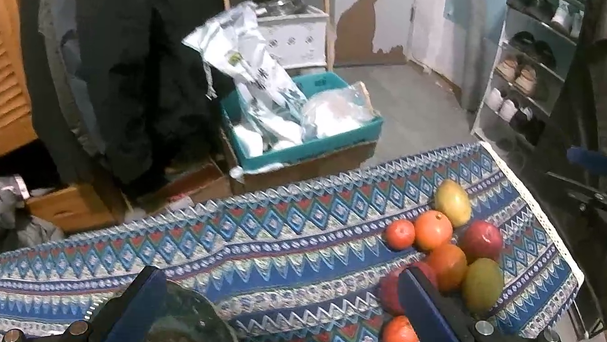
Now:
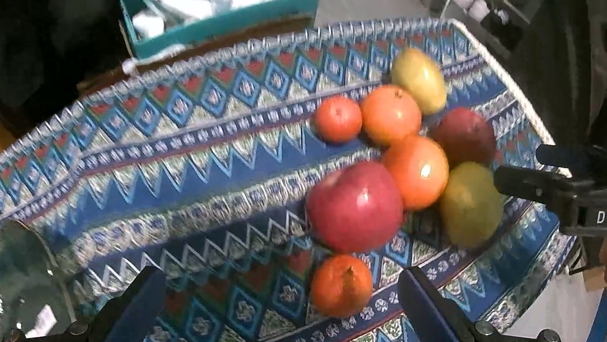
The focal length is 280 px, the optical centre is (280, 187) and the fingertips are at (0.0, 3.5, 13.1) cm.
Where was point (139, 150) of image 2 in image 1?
[270, 246]
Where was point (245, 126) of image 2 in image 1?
[340, 236]
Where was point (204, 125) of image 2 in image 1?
[313, 233]
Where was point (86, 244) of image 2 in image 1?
[233, 304]
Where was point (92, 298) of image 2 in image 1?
[241, 338]
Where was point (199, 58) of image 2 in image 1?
[307, 184]
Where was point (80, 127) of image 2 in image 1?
[220, 222]
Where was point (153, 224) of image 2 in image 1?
[285, 296]
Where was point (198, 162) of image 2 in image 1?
[311, 259]
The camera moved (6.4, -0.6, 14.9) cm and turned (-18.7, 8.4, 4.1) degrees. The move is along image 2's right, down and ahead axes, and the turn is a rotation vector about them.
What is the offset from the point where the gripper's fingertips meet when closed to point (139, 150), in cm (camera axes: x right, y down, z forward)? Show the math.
Match in image 1: (270, 246)
Lens distortion: too large to triangulate
Estimated depth: about 24.1 cm
Right of the camera: about -13.4 cm
Down from the camera: about -3.5 cm
From the fingertips = (right, down, depth) - fingertips = (-13.4, -3.5, 24.1) - (0.0, 3.5, 13.1) = (-13.4, -7.0, 11.0) cm
Between the fingers? no
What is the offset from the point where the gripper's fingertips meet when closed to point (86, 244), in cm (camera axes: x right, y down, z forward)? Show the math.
Match in image 1: (233, 304)
Lens distortion: too large to triangulate
Estimated depth: about 18.9 cm
Right of the camera: about -16.3 cm
Down from the camera: about 4.8 cm
From the fingertips = (right, down, depth) - fingertips = (-16.3, 4.8, 18.9) - (0.0, 3.5, 13.1) = (-16.3, 1.3, 5.8) cm
Between the fingers? no
